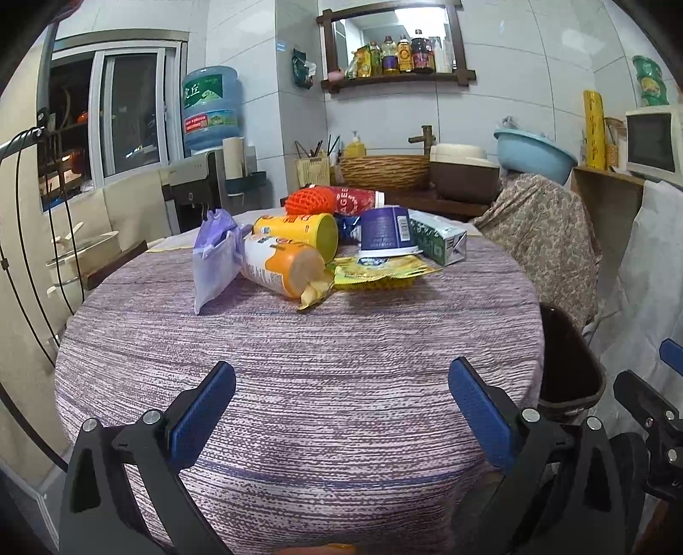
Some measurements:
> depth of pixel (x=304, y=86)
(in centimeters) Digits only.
94
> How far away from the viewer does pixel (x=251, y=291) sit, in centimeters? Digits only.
30
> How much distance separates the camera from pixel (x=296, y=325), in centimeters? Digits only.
24
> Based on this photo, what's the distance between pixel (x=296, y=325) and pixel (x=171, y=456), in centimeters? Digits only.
19
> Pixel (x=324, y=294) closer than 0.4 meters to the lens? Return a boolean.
True
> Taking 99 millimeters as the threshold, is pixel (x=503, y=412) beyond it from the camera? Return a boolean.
False
